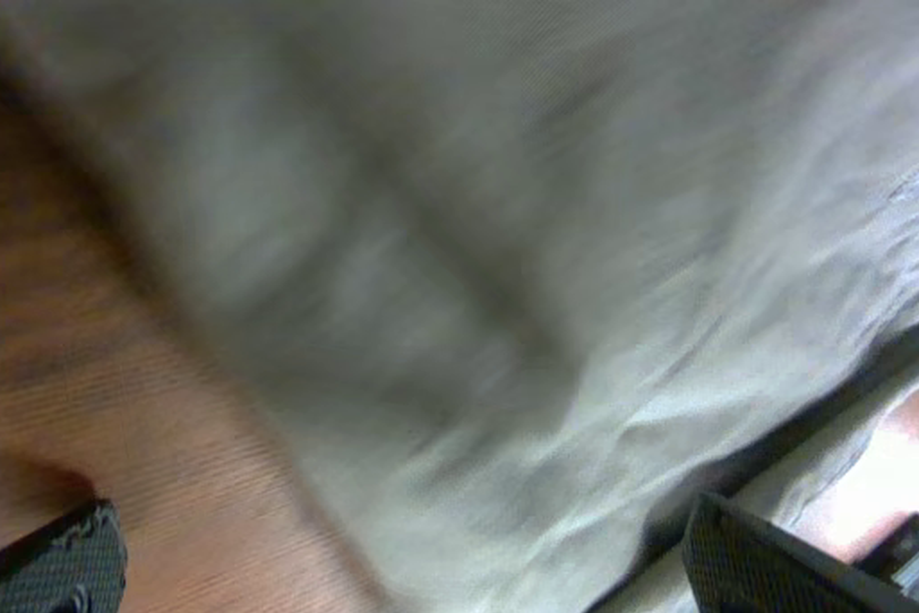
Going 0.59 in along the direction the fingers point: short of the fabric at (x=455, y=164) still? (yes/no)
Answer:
Yes
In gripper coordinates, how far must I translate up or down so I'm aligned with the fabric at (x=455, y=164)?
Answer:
Up 2.0 in
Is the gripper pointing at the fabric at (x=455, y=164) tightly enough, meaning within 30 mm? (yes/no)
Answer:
No
